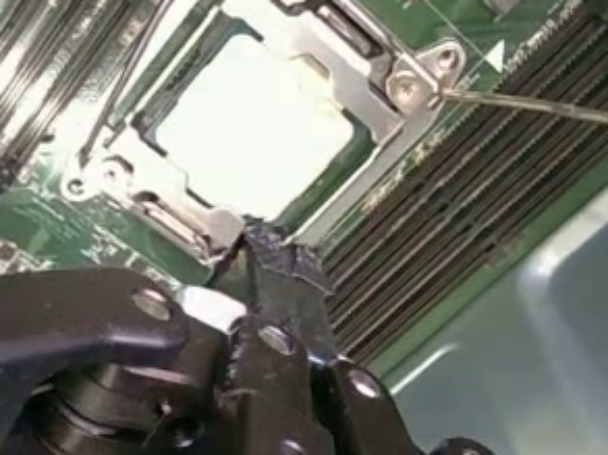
Please tell me whether the spot at (403,447) or the spot at (214,42) is farther from the camera.
It's the spot at (214,42).
How far does the spot at (463,248) sit from the spot at (79,171) in cm?
Around 11.6 cm.
how about the spot at (596,420), is it farther than 10 cm from the camera
Answer yes or no.
Yes.
What's the range from the camera to the spot at (79,171) in cm?
Approximately 23.5 cm.
How much more distant than the spot at (164,404) is the spot at (463,248) in cm?
Around 14.8 cm, I think.
How far does the spot at (559,354) lie from the point of view of this shot in cm?
Roughly 22.7 cm.
What is the distance between the spot at (596,420) and the spot at (559,354), measured point to point in cm?
They're about 2.8 cm apart.
Estimate the true distance between the spot at (403,447) and the spot at (214,42). Give it in cm.
I get 13.6 cm.
